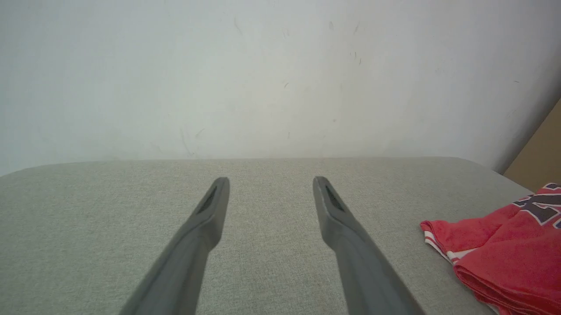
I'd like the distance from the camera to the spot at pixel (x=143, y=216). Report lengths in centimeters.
25.6cm, roughly.
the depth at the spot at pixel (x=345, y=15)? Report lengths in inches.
About 18.5in.
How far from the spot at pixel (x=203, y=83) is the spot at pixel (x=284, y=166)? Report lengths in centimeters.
About 25.4cm apart.
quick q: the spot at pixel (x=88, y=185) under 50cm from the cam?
yes
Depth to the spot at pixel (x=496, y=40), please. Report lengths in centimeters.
Somewhere near 60.2cm.
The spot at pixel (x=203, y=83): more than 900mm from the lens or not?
no
